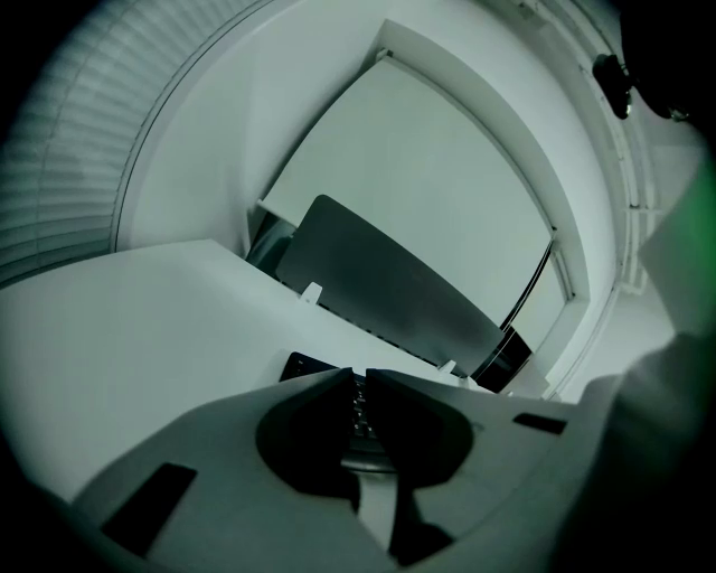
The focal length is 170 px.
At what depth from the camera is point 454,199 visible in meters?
0.502

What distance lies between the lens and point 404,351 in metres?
0.465

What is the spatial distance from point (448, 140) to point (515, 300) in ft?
2.560

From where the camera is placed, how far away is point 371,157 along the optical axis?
44.5cm

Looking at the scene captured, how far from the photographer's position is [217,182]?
284mm

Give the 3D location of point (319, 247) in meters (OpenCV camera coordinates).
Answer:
(-0.084, -0.083, 0.358)

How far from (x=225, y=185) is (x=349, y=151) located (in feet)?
1.182

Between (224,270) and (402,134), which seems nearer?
(224,270)

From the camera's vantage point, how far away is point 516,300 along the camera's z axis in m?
0.666

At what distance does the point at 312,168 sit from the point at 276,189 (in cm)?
12.8

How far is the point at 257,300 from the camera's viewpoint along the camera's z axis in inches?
11.27

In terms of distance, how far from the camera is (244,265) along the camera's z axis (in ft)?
1.164

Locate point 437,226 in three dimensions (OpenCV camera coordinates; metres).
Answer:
(0.271, -0.203, 0.527)

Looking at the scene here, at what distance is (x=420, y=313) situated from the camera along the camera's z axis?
423 millimetres

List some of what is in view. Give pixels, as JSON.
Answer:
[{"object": "keyboard", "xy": [358, 412]}]

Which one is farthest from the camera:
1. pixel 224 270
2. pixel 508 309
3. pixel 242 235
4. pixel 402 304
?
pixel 508 309

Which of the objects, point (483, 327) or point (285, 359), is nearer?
point (285, 359)

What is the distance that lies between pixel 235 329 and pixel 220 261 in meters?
0.208
